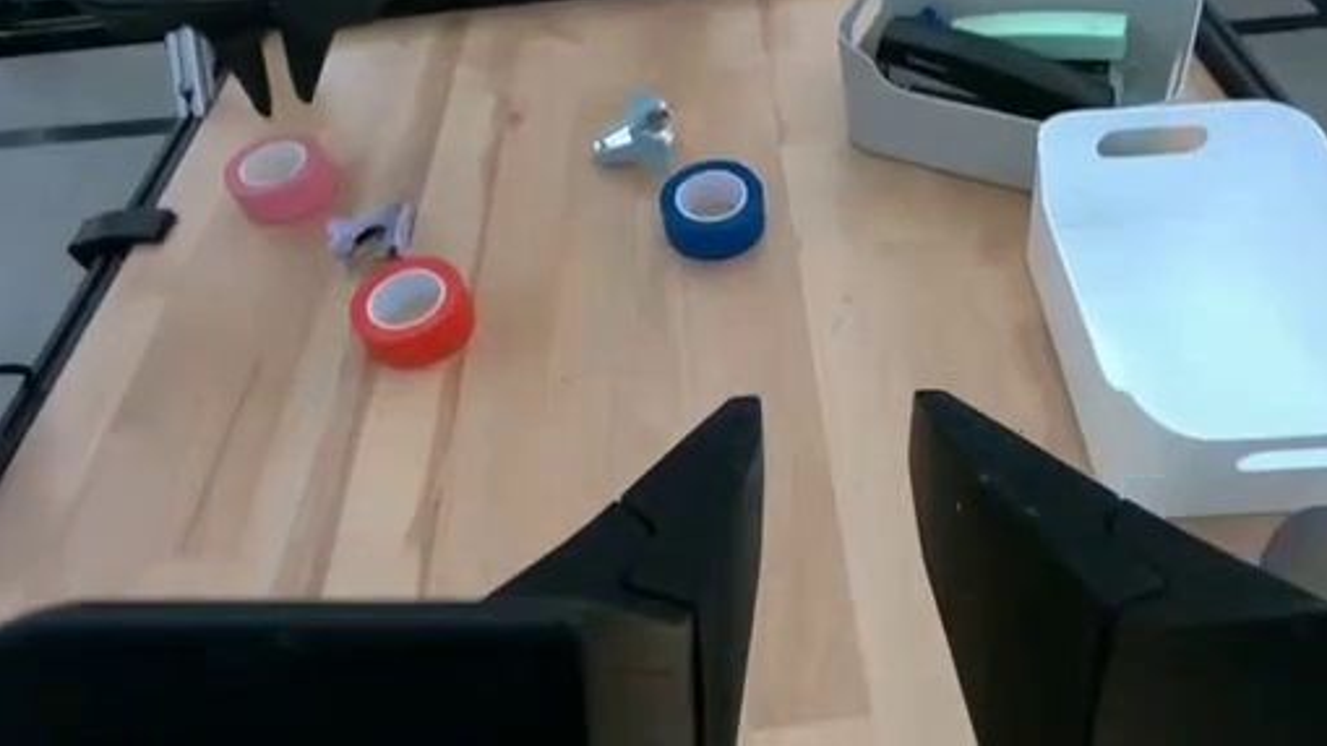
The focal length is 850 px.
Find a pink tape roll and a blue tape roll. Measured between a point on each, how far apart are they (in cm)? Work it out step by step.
Pink tape roll: at (282, 173), depth ≈ 54.1 cm
Blue tape roll: at (710, 194), depth ≈ 50.6 cm
Difference in the image plane ≈ 27.7 cm
Depth difference = 54.1 - 50.6 = 3.5 cm
Distance = √(difference in the image plane² + depth difference²) = √(27.7² + 3.5²) = 27.9 cm
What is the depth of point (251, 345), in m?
0.473
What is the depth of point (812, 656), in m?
0.344
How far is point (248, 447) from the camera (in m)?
0.428
